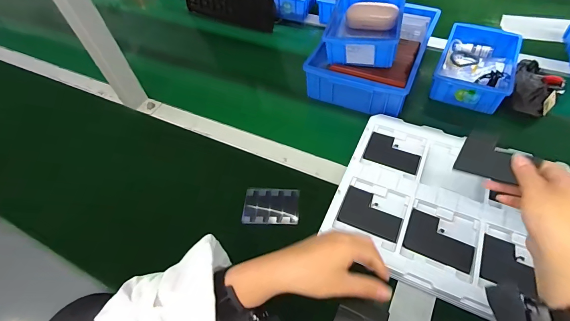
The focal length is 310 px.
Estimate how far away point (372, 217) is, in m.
0.474
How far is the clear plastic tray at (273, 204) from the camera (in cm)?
51.9
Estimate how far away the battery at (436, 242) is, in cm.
44.2
